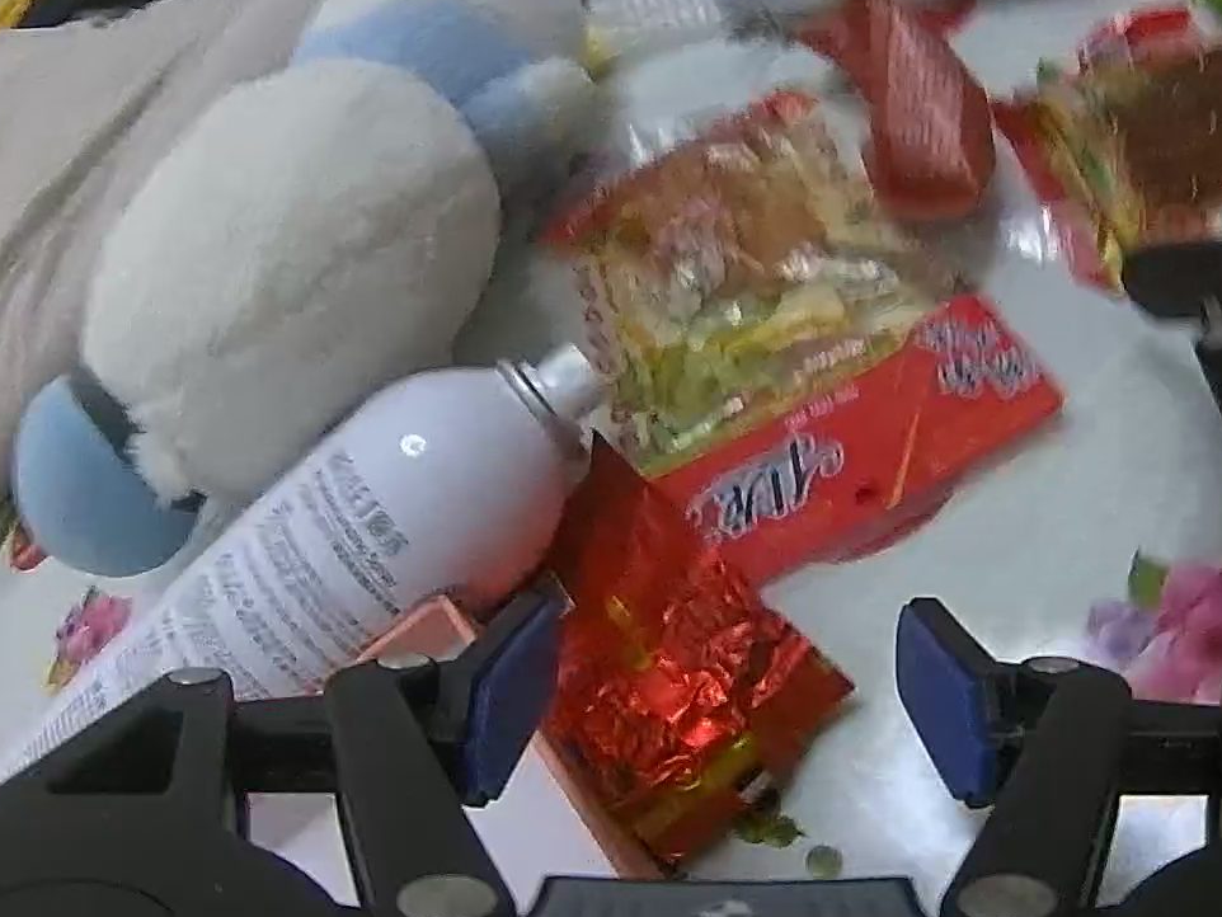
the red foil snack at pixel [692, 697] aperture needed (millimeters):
54
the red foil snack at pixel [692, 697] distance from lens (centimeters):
18.5
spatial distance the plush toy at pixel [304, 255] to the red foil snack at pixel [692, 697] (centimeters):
14.0
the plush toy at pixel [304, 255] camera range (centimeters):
21.6
